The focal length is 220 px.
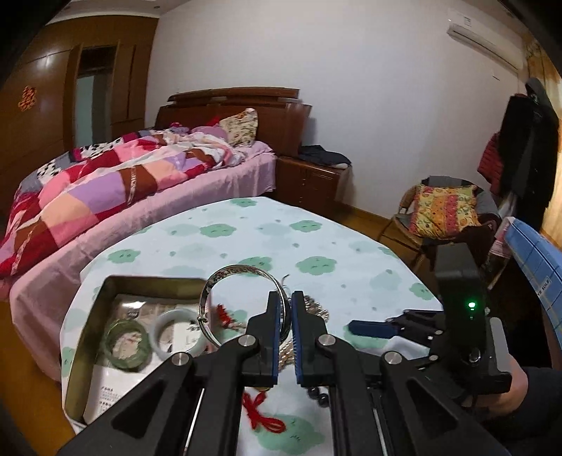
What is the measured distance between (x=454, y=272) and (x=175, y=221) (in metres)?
0.46

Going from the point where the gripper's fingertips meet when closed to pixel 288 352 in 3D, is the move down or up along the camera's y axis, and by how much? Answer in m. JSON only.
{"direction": "down", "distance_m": 0.089}

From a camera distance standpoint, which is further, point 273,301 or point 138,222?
point 138,222

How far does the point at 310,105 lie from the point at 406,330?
77.59 inches

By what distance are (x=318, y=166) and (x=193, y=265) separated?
4.695 feet

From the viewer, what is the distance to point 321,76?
146.9cm

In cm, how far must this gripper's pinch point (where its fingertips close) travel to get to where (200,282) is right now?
15.5

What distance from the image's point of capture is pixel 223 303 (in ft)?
0.90

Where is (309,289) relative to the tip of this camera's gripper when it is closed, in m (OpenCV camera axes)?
(0.039, 0.036, 0.186)

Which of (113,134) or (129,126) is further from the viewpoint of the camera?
(129,126)

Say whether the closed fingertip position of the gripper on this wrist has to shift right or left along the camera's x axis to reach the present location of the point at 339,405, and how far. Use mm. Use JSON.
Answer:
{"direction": "right", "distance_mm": 16}

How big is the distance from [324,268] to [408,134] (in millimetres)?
1722

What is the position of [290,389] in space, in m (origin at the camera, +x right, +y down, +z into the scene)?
(0.008, 0.153, 0.187)

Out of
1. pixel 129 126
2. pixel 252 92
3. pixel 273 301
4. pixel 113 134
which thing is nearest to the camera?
pixel 273 301

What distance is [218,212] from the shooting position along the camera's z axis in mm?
456

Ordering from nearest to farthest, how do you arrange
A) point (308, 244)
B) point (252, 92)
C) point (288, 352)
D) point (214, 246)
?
point (288, 352) → point (214, 246) → point (308, 244) → point (252, 92)

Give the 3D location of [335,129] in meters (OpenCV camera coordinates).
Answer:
(0.454, -0.981, 1.674)

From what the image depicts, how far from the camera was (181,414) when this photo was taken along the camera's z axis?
0.146 feet

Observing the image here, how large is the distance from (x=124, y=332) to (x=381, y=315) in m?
0.35

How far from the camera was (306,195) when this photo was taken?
1.66m

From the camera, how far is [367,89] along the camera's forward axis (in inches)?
54.32

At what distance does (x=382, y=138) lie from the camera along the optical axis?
60.49 inches

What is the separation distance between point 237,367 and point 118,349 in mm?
220

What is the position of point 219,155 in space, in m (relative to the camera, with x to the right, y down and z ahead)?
(-0.403, -0.545, 1.252)

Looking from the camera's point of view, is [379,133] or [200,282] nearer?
[200,282]

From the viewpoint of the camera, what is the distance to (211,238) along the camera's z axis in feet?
1.26

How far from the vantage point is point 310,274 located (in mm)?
343
